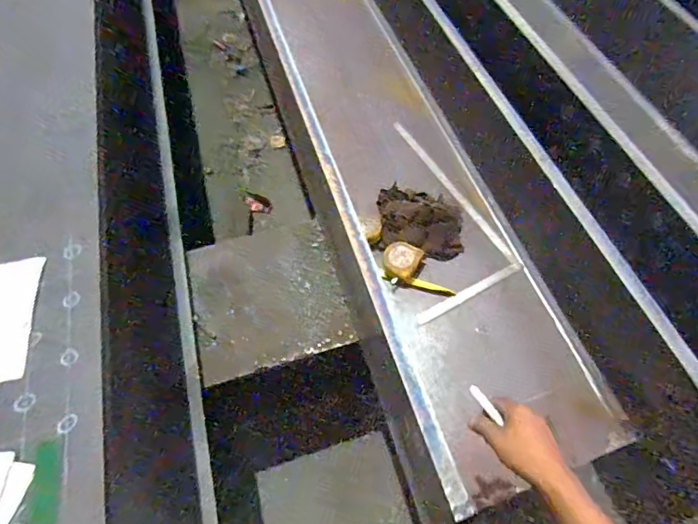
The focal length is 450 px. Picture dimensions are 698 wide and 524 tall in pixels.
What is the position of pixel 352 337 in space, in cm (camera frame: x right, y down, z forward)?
(1.4, 18.6, 112.2)

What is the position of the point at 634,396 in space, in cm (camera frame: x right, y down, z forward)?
(45.7, 21.6, 67.1)

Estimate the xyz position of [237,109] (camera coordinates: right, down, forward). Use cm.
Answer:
(-48.1, -67.0, 210.4)

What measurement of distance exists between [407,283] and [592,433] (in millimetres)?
429

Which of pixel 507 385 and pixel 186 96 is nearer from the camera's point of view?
pixel 507 385

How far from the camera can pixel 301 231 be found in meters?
1.255

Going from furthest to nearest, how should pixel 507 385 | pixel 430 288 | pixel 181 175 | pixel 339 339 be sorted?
1. pixel 181 175
2. pixel 339 339
3. pixel 430 288
4. pixel 507 385

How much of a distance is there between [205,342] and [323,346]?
277mm

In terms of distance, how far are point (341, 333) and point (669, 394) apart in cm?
70.1

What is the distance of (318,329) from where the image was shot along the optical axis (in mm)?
1125

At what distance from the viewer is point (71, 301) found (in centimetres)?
76.5

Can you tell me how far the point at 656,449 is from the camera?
0.612 m

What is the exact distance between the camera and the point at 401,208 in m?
0.928

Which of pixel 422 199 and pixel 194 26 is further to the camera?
pixel 194 26

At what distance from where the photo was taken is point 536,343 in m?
0.813

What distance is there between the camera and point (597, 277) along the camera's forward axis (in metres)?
0.769

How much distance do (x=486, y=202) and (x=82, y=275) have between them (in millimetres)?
776

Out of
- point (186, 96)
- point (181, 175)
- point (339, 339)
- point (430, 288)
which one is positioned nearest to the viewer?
point (430, 288)

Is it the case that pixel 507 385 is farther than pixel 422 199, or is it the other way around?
pixel 422 199

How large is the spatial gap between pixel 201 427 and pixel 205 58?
1.712 meters

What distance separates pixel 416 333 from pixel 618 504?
43.6cm

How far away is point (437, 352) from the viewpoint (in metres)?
0.864

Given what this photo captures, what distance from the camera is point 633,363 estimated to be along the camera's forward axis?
0.684 metres
